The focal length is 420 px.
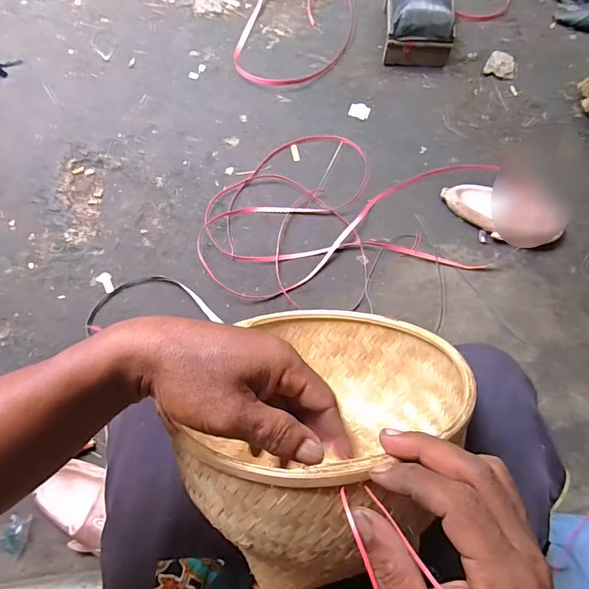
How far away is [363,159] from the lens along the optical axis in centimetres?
100.3

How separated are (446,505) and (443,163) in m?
0.98

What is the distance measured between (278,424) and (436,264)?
0.78 metres

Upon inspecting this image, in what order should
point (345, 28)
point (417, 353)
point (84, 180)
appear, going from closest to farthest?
point (417, 353), point (84, 180), point (345, 28)

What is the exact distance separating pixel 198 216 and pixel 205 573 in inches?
30.63

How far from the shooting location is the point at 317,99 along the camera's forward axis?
1.13 m

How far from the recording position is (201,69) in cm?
116.0

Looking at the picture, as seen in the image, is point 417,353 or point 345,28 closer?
point 417,353

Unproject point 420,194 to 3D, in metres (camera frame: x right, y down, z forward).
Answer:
(0.299, -0.237, 0.990)

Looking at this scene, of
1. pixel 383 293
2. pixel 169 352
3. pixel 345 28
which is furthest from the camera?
pixel 345 28

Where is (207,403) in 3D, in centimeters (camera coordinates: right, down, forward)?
(-5.0, 6.2, 23.9)

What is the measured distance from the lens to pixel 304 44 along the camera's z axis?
3.876ft

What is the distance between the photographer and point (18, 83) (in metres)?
1.16

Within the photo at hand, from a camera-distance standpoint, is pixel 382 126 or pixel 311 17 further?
pixel 311 17

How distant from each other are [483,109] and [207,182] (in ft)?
2.46

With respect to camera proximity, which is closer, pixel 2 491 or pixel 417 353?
pixel 2 491

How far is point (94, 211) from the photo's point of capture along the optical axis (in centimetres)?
105.1

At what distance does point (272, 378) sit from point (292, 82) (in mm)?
1098

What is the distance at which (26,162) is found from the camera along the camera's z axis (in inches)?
41.19

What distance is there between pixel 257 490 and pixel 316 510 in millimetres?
38

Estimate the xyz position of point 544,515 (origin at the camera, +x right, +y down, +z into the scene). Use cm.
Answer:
(22.7, 20.0, 37.7)

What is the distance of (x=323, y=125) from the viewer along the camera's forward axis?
1106 millimetres

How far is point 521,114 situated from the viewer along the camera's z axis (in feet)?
3.56
